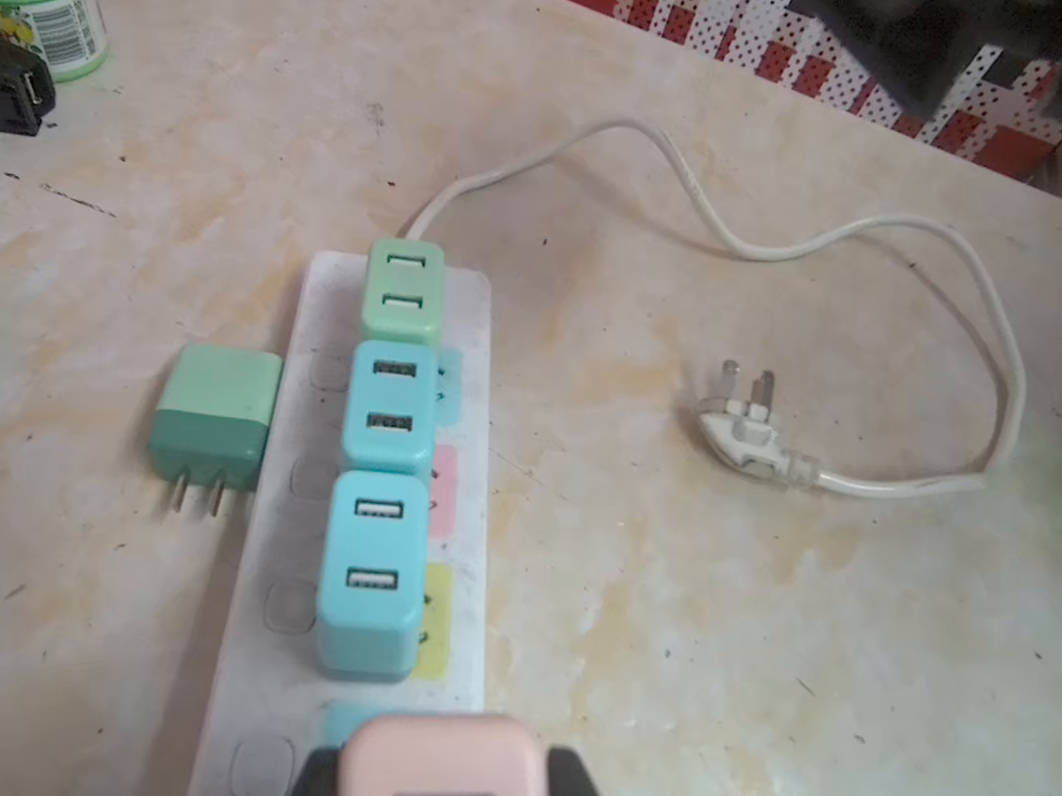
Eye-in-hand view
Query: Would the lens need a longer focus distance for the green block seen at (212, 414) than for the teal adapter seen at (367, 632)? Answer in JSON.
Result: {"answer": "yes"}
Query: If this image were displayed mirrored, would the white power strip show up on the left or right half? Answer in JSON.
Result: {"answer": "right"}
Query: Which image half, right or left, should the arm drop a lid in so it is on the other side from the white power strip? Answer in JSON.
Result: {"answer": "right"}
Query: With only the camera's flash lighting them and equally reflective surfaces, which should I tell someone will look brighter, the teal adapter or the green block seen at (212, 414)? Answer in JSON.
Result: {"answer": "the teal adapter"}
